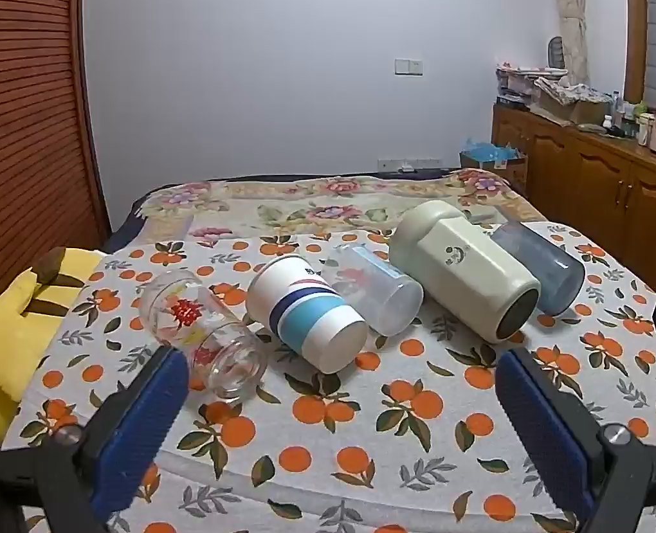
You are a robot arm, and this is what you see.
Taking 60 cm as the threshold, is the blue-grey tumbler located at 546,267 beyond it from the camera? nope
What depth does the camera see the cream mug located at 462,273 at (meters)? Roughly 0.322 m from the viewpoint.
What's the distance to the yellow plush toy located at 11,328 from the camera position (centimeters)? Looks like 42.3 cm.
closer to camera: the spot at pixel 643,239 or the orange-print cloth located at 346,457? That would be the orange-print cloth located at 346,457.
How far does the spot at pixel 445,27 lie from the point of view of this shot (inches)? It's about 76.6 in away.
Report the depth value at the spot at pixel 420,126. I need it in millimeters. It's 2255 mm away.
